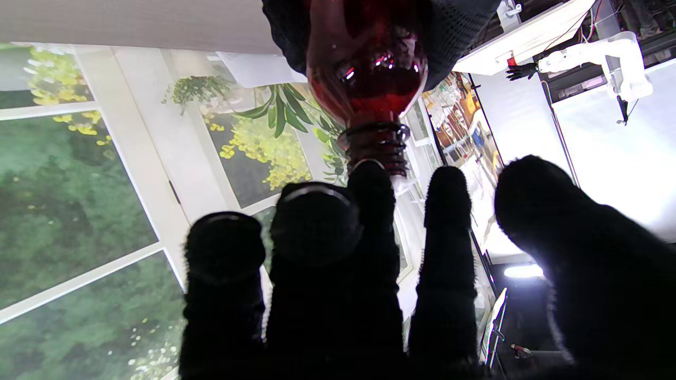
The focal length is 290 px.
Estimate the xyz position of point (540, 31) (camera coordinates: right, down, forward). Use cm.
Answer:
(117.3, -94.1, 172.3)

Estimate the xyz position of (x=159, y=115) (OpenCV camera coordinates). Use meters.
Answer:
(-0.286, -0.112, 0.442)

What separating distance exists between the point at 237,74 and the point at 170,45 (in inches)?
4.96

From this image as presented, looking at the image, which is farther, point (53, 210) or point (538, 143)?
point (538, 143)

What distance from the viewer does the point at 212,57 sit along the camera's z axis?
1.726 feet

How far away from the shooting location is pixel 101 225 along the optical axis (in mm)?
366

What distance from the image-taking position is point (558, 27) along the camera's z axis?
1.764m

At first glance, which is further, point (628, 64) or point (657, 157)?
point (657, 157)

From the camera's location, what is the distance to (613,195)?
3.252 metres

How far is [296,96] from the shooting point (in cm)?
69.3

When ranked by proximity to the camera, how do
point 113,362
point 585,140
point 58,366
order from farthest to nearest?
point 585,140 > point 113,362 > point 58,366

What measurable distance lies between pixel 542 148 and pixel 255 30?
3965mm

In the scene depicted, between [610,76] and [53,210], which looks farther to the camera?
[610,76]

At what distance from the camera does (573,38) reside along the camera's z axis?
213.1cm

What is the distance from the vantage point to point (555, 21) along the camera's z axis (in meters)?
1.607

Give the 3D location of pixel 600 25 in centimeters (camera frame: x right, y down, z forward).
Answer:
(213.4, -136.3, 236.5)

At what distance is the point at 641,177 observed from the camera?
3006 millimetres

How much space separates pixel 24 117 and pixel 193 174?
0.647ft

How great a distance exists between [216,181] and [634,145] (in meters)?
4.096

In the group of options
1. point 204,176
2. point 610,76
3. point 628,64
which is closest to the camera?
point 204,176

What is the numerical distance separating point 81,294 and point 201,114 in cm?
30.4

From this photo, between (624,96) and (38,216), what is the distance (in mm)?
2592

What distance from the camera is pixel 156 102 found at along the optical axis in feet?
1.449
